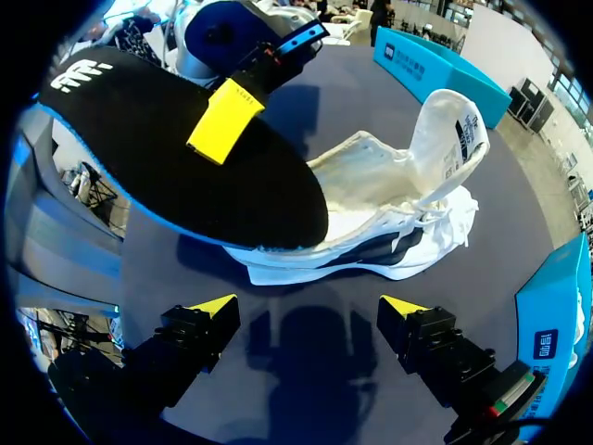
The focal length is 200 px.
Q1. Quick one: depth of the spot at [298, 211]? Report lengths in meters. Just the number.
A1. 0.113

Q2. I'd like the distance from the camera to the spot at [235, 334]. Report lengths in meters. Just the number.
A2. 0.179

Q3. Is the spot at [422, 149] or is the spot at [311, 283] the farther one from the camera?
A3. spot at [311, 283]

